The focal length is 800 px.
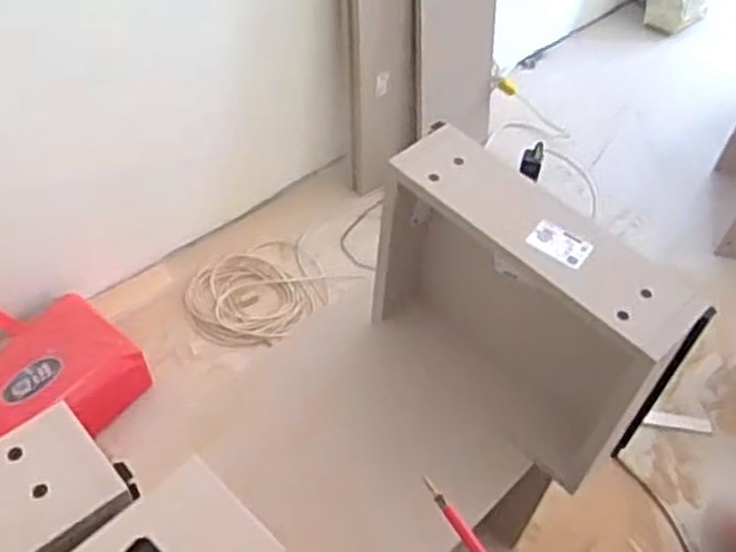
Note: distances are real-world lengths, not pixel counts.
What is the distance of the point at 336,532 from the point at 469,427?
0.236 meters

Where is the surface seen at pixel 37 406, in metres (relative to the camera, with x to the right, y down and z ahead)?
(-0.648, 0.256, 1.571)

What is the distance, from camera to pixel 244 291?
1907mm

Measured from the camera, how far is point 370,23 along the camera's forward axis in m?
1.948

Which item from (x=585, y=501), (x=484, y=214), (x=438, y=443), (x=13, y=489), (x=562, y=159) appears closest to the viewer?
(x=13, y=489)

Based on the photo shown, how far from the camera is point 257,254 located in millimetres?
2009

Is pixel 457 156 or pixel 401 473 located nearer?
pixel 457 156

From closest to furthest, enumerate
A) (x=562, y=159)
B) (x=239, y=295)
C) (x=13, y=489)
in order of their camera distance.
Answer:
(x=13, y=489)
(x=239, y=295)
(x=562, y=159)

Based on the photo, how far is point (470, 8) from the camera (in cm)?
209.3

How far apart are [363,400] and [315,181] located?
1171 millimetres

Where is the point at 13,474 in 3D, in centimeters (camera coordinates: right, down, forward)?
(-27.2, 15.3, 61.5)

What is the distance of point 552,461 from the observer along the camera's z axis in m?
0.990

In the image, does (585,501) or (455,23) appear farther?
(455,23)

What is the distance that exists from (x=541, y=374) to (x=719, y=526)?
979 millimetres

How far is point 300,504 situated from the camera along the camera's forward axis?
110.4 centimetres

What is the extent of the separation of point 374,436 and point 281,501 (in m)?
0.158

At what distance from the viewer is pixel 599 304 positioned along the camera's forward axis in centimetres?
76.9

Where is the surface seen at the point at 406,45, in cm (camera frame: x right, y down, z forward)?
(10.0, -59.1, 203.6)

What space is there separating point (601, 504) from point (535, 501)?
12.42 inches

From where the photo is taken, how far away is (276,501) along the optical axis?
1106 mm

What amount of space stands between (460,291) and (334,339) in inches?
7.74

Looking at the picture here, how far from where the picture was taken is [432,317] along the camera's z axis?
1.070 metres

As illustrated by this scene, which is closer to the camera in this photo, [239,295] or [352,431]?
[352,431]
